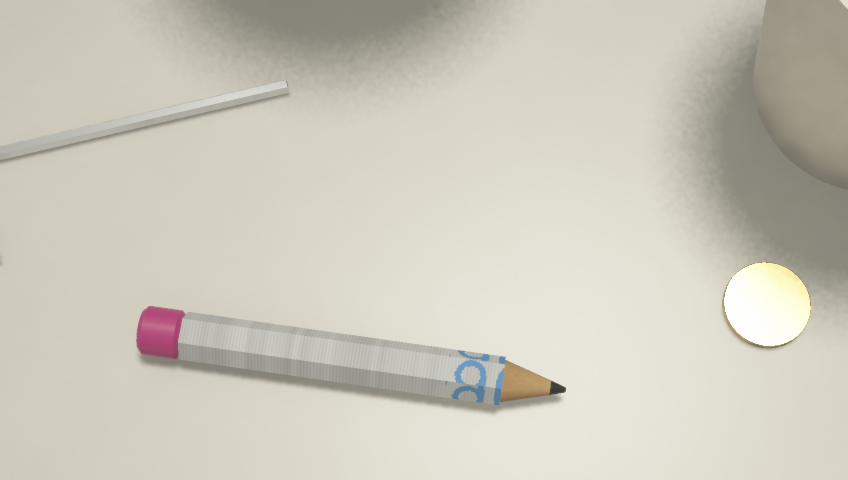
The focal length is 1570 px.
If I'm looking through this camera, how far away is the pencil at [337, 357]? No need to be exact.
13 inches
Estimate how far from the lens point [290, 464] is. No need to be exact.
13 inches
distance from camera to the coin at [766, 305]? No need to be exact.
13 inches
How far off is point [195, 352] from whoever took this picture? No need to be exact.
13 inches
